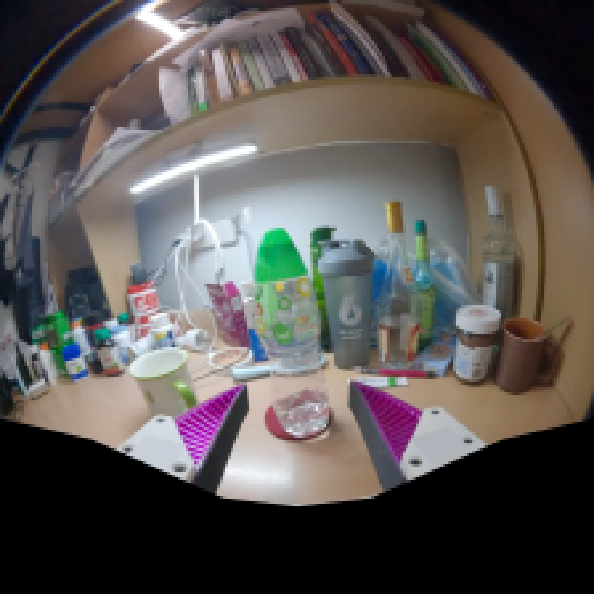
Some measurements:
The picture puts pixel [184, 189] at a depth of 673 mm.
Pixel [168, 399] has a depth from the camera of 252 mm.
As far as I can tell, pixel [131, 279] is 601 mm from the camera.
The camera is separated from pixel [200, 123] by 260 mm.
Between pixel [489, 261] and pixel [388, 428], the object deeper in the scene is pixel [489, 261].
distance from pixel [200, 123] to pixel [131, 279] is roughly 554 mm
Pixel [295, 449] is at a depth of 226 mm.
